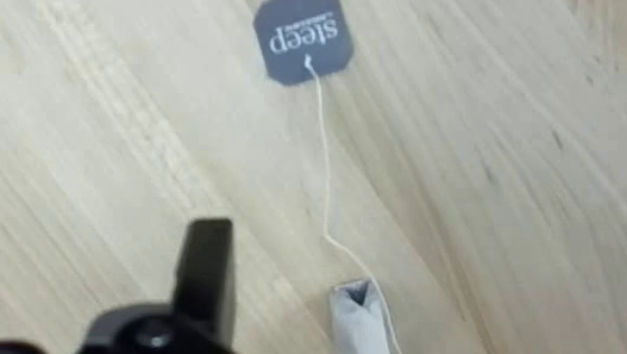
What's the depth of the grey tag at <303, 36> in this frame? (in centimeters)
approx. 27.5 centimeters
Say the depth of the teabag at <361, 343>. (in centimeters)
approx. 28.1 centimeters
What's the camera's distance to pixel <162, 277>? (in centimeters)
approx. 29.3 centimeters
Depth reading at pixel <520, 106>? (in centimeters)
approx. 28.8 centimeters
From the camera's point of view, is pixel <440, 85> more than 53 centimeters away?
no
